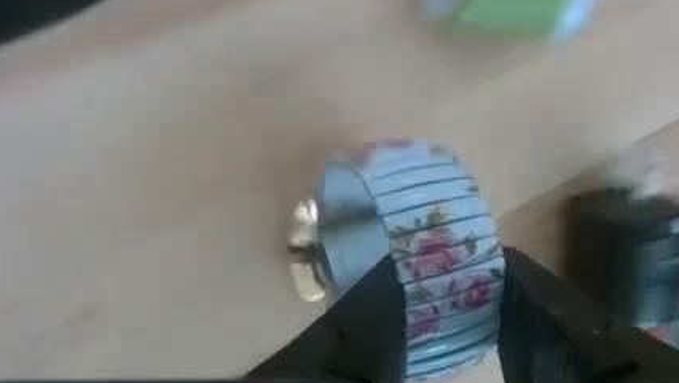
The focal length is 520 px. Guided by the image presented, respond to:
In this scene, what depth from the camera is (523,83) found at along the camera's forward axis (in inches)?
6.14

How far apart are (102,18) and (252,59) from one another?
0.111 ft

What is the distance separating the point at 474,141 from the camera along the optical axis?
15.7 cm

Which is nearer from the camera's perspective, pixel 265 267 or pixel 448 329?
pixel 448 329

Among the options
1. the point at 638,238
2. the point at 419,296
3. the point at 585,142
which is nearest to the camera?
the point at 419,296

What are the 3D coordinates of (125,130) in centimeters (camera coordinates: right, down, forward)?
(-5.1, -1.5, 13.0)

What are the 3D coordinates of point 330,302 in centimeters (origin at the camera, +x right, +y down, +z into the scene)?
(-0.2, 3.1, 14.7)

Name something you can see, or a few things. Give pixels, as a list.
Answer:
- pale blue floral watch band (426,252)

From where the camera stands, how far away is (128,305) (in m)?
0.14

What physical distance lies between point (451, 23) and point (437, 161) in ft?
0.16

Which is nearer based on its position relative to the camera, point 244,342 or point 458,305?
point 458,305

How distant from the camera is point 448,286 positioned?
8.7 centimetres

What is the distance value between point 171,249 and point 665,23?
0.571 ft

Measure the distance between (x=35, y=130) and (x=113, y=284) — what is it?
0.137 feet

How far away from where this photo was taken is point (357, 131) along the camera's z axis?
14.6 centimetres

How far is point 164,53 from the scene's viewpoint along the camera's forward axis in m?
0.13

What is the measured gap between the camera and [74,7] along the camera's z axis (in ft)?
0.40

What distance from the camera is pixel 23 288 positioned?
0.13 meters
